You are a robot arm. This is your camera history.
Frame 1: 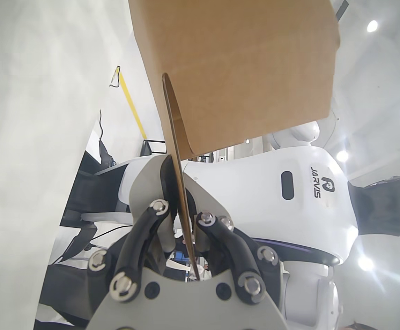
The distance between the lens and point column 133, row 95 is 79.8 in.
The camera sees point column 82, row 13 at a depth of 10.7 in.
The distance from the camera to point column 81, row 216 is 27.9 in.
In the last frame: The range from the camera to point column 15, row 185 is 7.1 in.
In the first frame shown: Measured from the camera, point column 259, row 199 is 15.4 in away.
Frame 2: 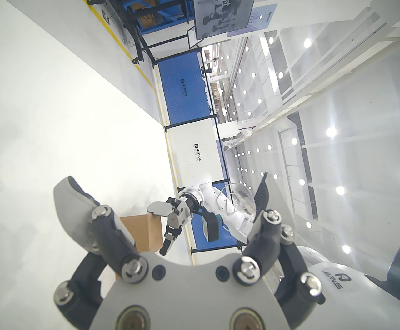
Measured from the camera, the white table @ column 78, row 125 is 10.1 in away.
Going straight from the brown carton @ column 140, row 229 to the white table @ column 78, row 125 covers 9.1 in.
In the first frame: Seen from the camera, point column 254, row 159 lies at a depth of 18.2 in.
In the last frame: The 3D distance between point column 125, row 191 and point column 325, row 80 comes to 186.6 in.
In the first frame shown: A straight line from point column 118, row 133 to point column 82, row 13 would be 63.0 in long.
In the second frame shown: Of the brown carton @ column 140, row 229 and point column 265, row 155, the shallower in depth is the brown carton @ column 140, row 229.
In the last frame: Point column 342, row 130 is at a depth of 132.8 in.
